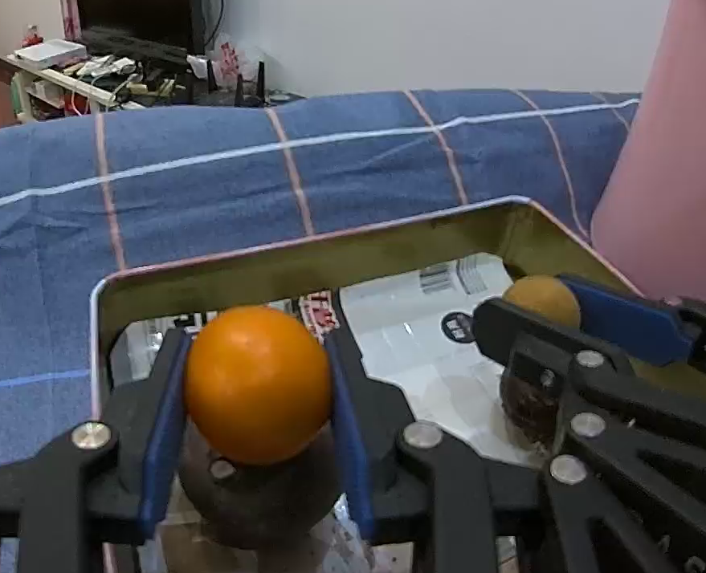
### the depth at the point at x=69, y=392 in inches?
6.8 in

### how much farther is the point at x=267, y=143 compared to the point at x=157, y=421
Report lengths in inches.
5.9 in

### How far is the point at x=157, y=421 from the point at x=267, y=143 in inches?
7.1 in

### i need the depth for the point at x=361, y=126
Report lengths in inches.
10.1 in

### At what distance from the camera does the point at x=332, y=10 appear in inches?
44.7 in

